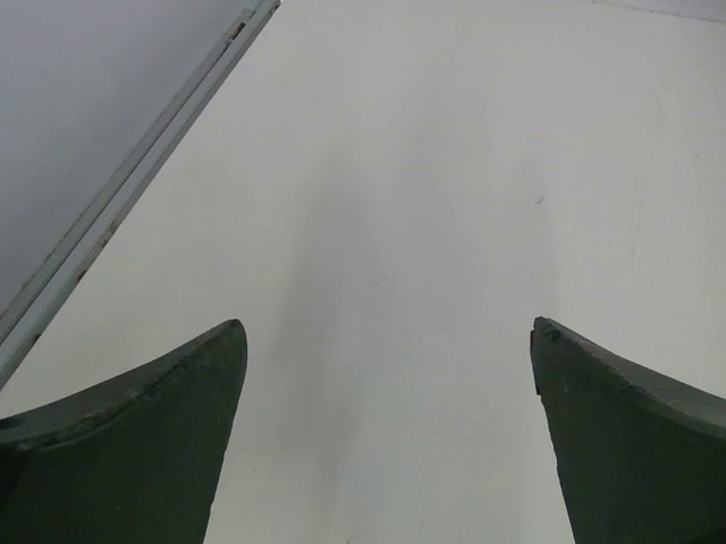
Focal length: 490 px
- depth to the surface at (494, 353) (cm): 24.5
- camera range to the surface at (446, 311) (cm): 25.9
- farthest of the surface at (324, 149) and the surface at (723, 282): surface at (324, 149)
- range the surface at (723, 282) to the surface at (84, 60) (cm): 42.0
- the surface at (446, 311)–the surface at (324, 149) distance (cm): 14.4
